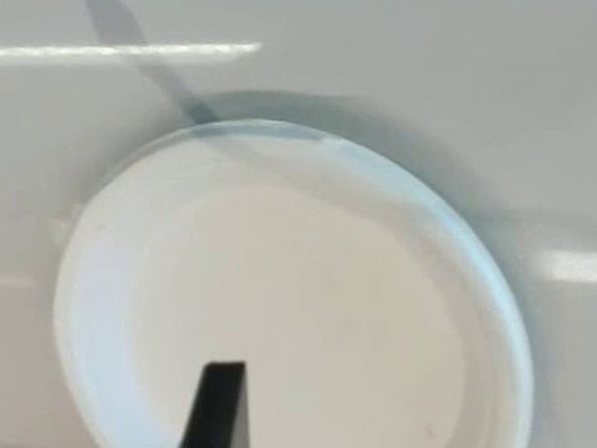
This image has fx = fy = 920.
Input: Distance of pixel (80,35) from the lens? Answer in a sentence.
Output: Seen from the camera, pixel (80,35) lies at a depth of 40.3 cm.
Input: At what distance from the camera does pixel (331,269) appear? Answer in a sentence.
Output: Looking through the camera, pixel (331,269) is about 39.9 cm away.
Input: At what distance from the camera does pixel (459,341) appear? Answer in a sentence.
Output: The z-distance from the camera to pixel (459,341) is 39.0 cm.
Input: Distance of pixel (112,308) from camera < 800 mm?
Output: Yep.
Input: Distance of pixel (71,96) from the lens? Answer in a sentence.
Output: The range from the camera to pixel (71,96) is 41.5 cm.
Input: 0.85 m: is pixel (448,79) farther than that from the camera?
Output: Nope.
